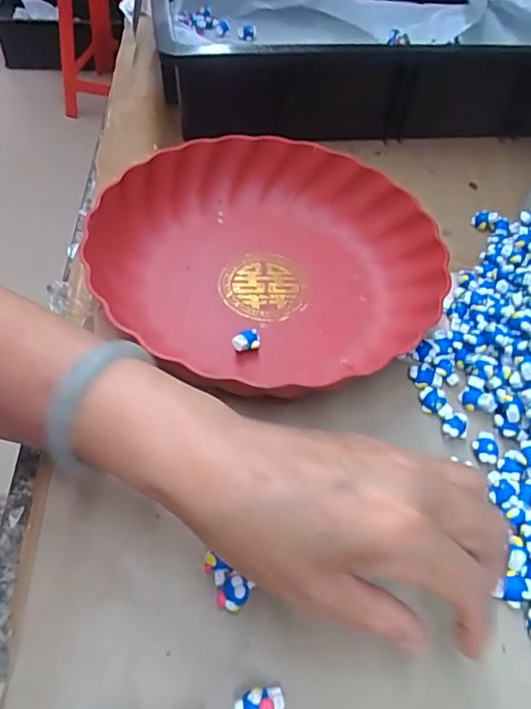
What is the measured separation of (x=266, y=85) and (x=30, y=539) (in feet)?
1.42

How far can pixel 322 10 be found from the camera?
0.72 metres

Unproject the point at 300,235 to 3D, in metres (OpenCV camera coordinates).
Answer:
(0.029, -0.101, 0.457)

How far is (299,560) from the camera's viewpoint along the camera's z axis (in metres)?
0.20

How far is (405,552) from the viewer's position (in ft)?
0.62

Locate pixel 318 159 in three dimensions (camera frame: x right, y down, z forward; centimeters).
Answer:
(4.5, -16.4, 45.5)

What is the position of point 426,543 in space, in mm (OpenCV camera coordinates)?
(57, 66, 191)

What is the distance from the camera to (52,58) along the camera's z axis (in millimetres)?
2154

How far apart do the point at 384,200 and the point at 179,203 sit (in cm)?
16.6

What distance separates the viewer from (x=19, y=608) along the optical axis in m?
0.27

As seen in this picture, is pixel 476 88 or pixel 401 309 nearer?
pixel 401 309

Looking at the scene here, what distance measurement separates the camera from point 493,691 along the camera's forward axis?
0.26 metres

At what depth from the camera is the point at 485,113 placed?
0.57 m

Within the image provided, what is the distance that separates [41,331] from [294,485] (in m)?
0.14

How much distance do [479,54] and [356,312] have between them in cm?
29.8

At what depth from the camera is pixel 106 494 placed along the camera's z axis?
29.7cm

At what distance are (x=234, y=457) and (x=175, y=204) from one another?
0.954 ft

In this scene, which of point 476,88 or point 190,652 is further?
point 476,88

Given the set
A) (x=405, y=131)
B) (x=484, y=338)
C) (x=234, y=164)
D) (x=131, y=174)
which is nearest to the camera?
(x=484, y=338)

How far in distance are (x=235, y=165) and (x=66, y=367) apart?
0.909ft

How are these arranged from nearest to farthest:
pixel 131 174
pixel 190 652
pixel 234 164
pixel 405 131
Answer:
1. pixel 190 652
2. pixel 131 174
3. pixel 234 164
4. pixel 405 131

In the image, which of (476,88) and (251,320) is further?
(476,88)

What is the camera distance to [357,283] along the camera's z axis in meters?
0.42
